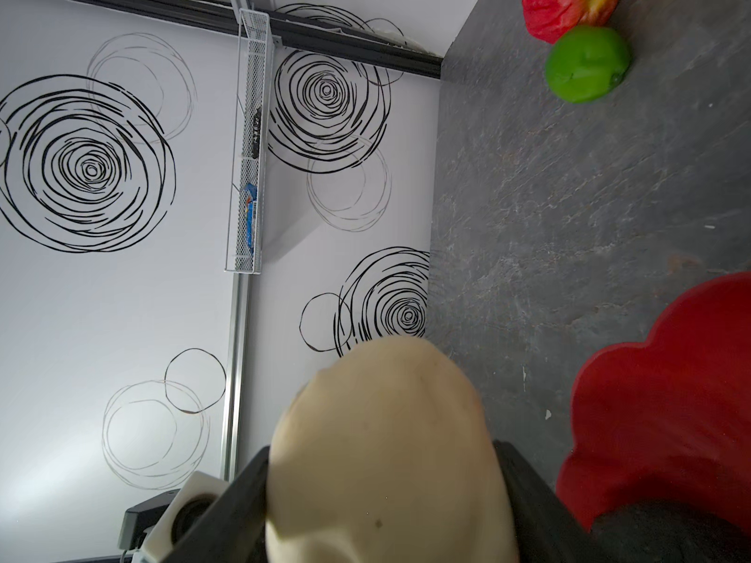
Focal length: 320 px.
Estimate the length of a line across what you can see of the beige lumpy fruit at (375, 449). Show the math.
Physical size ≈ 5.6 cm
Edges: (270, 449), (493, 449)
Size in the image = 493 - 270 = 223 px
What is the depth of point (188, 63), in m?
0.647
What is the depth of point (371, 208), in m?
0.719
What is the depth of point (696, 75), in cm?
20.5
